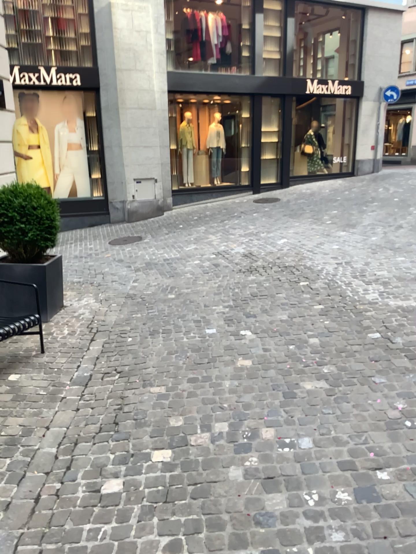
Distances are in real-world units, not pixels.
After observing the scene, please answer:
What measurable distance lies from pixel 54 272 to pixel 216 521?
3.42 m

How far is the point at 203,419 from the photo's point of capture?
2.73m

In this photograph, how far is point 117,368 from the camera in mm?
3541

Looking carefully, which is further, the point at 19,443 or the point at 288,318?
the point at 288,318

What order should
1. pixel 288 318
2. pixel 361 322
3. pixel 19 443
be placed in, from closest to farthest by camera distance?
pixel 19 443 < pixel 361 322 < pixel 288 318

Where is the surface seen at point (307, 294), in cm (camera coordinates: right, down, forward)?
(106, 25, 485)

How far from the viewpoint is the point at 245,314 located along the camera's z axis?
448cm

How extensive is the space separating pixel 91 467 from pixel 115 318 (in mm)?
2305

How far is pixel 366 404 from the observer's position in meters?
2.75

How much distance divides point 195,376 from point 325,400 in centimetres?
94

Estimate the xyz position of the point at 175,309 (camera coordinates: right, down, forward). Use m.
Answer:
(-0.33, 0.40, 4.73)

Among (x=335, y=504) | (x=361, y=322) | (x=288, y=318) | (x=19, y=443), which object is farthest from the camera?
(x=288, y=318)

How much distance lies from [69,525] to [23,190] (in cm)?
356

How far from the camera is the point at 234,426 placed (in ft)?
8.66

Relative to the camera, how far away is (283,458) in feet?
7.63

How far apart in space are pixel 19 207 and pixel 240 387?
288 cm

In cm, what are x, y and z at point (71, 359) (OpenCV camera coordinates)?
(-110, 72, 374)

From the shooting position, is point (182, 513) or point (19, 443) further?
point (19, 443)

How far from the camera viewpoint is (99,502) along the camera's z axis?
2.14 metres

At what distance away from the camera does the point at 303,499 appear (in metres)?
2.04

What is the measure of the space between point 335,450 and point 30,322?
324 centimetres

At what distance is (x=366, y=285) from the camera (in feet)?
16.2
